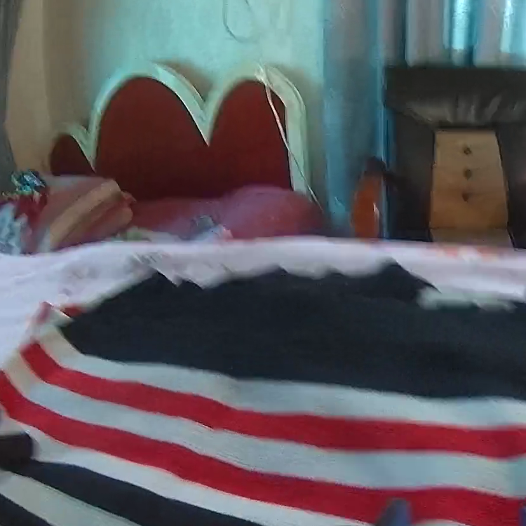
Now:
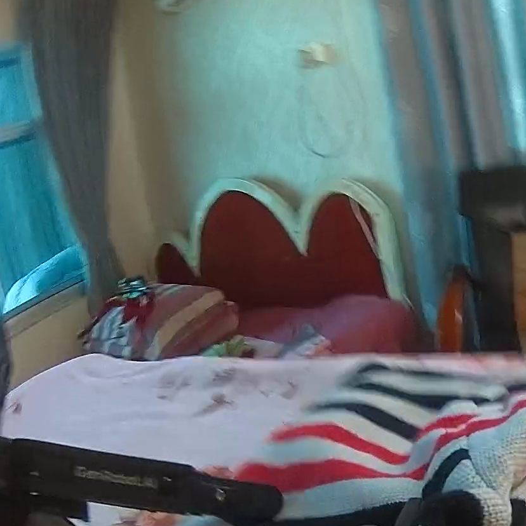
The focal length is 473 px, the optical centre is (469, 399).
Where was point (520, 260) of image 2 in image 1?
[441, 158]
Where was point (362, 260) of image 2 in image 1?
[268, 150]
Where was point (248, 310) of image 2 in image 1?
[144, 202]
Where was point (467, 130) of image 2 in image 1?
[403, 23]
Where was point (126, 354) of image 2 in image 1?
[17, 253]
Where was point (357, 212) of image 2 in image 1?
[270, 100]
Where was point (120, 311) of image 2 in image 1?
[11, 208]
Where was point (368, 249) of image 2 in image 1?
[277, 138]
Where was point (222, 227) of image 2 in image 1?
[123, 116]
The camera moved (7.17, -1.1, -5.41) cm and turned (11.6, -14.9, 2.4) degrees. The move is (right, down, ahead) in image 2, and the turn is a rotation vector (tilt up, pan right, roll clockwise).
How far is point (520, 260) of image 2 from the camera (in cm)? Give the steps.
In image 1: (441, 158)
Lens distortion: too large to triangulate
Depth by eye ≈ 126.5 cm
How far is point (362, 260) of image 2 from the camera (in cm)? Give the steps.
In image 1: (268, 150)
Lens distortion: too large to triangulate
Depth by eye ≈ 165.4 cm
